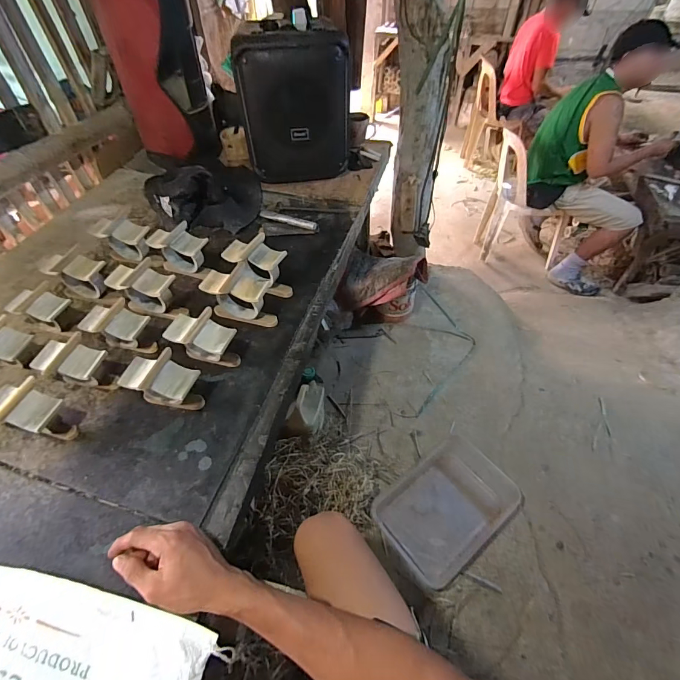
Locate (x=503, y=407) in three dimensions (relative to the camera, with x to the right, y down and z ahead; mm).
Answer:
(546, 225, 1239)

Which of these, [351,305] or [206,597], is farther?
[351,305]

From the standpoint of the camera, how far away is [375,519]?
0.99 meters

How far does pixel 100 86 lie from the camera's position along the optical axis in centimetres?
101.3

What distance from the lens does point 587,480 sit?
108.7cm

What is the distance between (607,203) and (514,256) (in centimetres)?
51.6

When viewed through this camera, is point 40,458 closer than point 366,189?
Yes

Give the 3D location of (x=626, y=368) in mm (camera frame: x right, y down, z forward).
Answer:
(1090, 109, 1409)

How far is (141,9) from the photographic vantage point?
2.746 feet

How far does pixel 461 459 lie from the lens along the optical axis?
110.3 cm

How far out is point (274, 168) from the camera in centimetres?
101.7

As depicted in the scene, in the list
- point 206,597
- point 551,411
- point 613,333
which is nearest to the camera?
point 206,597

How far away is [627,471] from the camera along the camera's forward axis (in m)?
1.09

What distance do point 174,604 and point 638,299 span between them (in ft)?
8.02

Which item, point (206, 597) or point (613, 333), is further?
point (613, 333)

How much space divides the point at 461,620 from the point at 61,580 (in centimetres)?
85.1

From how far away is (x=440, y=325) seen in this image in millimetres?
1502

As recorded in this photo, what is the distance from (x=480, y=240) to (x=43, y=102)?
2.26 m

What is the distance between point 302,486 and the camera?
0.89m

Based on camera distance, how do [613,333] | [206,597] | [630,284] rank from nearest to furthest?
[206,597], [613,333], [630,284]

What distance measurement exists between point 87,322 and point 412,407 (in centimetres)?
97.0

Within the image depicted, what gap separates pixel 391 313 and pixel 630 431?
2.875 feet

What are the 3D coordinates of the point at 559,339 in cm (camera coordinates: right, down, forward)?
(95.7, -0.1, 161.5)
